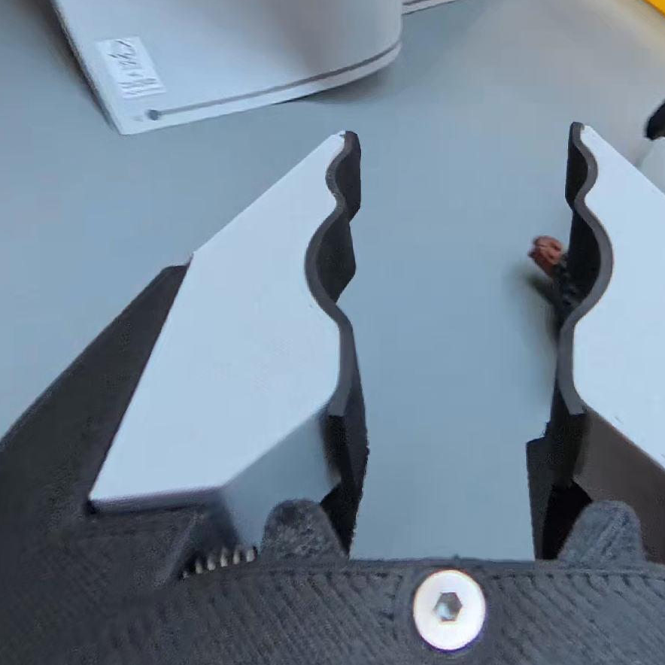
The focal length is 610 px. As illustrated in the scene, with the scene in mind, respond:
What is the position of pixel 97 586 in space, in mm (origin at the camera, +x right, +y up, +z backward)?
(-20, -21, -68)

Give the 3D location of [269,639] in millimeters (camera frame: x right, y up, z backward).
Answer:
(-4, -23, -58)

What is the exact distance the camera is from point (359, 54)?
0.27m

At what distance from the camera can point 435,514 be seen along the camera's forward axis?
0.665 feet

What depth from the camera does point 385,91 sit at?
0.971 ft

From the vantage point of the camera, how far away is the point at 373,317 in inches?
9.02

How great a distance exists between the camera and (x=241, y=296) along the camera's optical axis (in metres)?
0.09

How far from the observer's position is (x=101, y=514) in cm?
7.4

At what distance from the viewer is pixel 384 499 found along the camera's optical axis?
20.1 centimetres

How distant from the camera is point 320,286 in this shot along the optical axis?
0.09 metres

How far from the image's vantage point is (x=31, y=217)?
211mm

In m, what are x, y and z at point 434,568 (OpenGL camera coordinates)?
(0.010, -0.020, -0.059)
